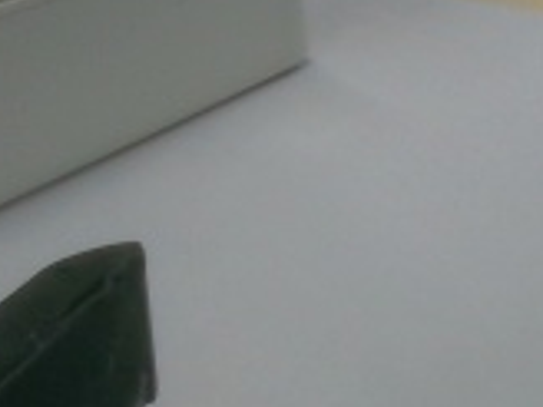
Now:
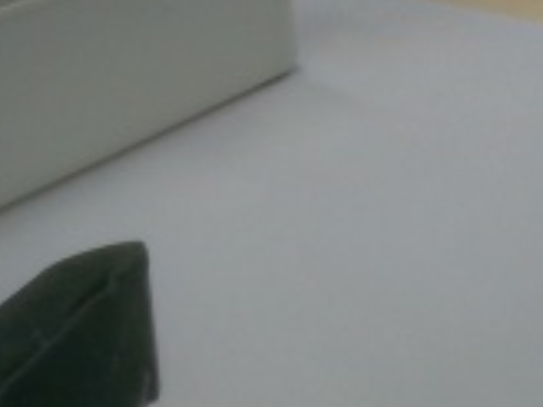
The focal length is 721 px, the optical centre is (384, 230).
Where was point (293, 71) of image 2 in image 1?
[303, 64]
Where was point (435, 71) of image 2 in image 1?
[446, 64]
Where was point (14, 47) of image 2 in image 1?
[24, 40]
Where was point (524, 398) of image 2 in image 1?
[537, 395]
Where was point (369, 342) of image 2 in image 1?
[379, 337]
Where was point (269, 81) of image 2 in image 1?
[279, 74]
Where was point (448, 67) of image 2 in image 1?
[459, 61]
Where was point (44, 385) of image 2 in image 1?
on the gripper
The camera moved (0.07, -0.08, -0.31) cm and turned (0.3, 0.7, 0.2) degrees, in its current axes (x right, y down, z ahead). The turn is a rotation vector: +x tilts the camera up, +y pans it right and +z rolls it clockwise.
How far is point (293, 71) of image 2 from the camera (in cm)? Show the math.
Match in image 1: (303, 64)
Lens distortion: small
Without the rotation = (303, 64) rotated by (-0.3, -0.7, -0.2) degrees = (294, 68)
Parallax in y = 68 - 71 = -3 px, too small to triangulate
Depth by eye ≈ 46.0 cm
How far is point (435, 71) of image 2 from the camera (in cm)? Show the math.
Match in image 1: (446, 64)
Lens distortion: small
Without the rotation = (446, 64) rotated by (-0.3, -0.7, -0.2) degrees = (436, 68)
Parallax in y = 68 - 71 = -3 px, too small to triangulate
Depth by eye ≈ 43.7 cm
